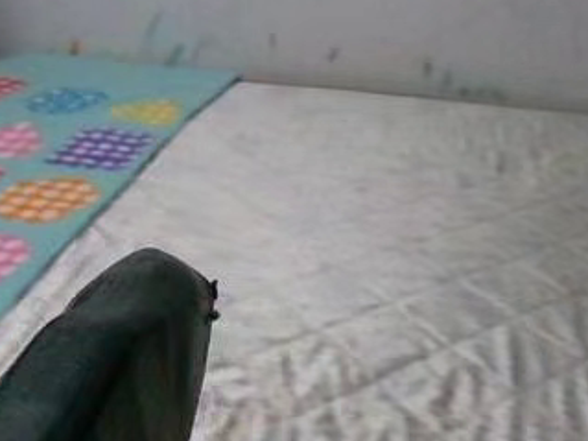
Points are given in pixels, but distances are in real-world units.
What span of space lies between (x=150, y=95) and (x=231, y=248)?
570 millimetres

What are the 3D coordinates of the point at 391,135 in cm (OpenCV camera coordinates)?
(16.7, -14.3, 128.3)

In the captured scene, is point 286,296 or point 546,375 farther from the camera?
point 286,296

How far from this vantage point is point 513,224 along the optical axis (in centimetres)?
100.0

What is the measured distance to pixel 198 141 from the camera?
1.26m

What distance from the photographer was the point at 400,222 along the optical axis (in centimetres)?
100.6

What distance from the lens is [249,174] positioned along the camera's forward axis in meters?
1.14

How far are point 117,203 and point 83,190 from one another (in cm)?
6.2

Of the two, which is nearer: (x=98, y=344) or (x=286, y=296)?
(x=98, y=344)

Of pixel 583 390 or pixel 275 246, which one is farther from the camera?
pixel 275 246

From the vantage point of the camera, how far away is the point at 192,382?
9.5 centimetres

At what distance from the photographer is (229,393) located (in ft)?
2.33

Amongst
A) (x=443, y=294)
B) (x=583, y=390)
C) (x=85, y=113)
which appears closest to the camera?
(x=583, y=390)

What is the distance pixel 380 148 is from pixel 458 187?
178 millimetres

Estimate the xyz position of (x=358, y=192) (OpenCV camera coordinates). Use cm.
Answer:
(9.4, -3.9, 108.4)

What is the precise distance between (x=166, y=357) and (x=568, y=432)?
0.64 meters

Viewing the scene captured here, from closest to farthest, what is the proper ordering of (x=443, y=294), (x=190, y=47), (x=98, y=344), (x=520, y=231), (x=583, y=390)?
(x=98, y=344), (x=583, y=390), (x=443, y=294), (x=520, y=231), (x=190, y=47)

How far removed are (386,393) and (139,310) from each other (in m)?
0.65

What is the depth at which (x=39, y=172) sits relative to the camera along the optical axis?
114.2 cm

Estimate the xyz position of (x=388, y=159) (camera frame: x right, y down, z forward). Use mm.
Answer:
(150, -95, 1194)

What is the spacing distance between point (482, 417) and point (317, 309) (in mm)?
232

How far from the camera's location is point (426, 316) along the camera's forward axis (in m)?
0.81

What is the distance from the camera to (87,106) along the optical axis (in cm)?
137.3
